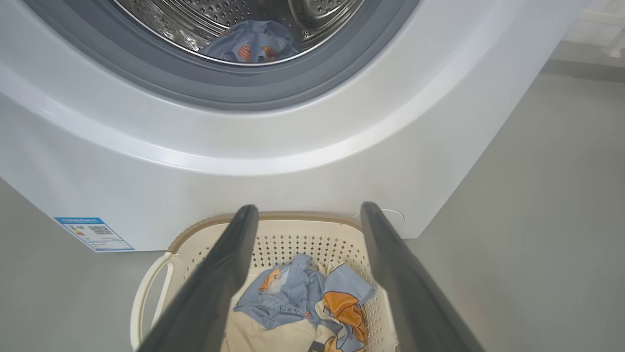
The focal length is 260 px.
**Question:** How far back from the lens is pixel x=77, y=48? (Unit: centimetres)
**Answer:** I'd estimate 19.3 centimetres.

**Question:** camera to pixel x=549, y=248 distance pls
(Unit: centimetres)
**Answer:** 47.4 centimetres.

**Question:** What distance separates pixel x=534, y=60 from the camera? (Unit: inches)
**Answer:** It's roughly 8.3 inches from the lens.

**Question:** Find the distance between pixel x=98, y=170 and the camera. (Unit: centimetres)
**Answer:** It's 27.0 centimetres away.

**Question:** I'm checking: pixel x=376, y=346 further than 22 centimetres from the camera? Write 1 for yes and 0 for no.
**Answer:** 1

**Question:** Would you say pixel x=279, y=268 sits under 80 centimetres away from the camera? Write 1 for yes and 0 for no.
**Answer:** 1

